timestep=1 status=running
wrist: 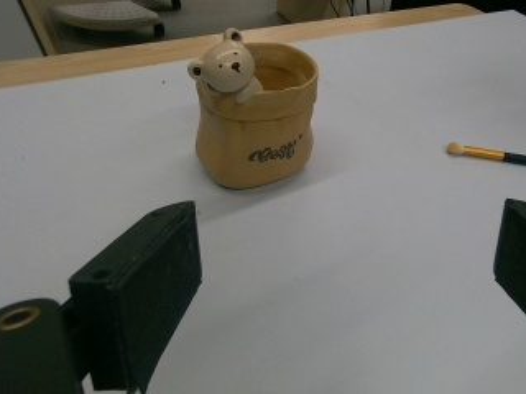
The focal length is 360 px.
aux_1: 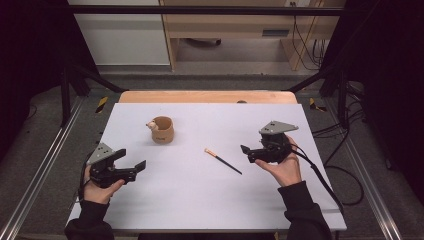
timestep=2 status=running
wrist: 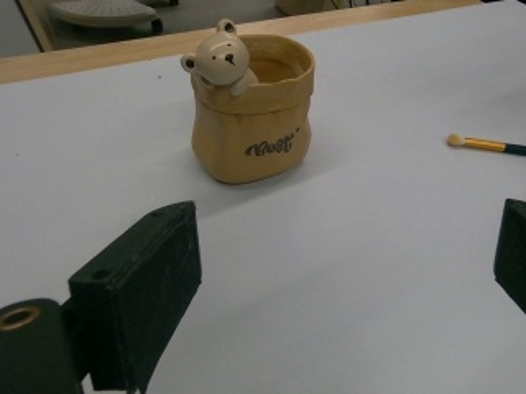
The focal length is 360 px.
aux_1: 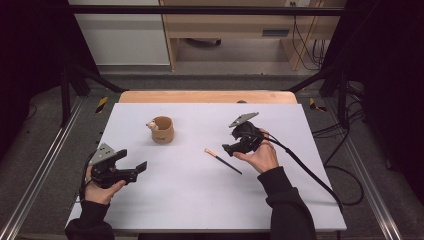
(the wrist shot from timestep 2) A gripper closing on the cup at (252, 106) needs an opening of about seven centimetres.
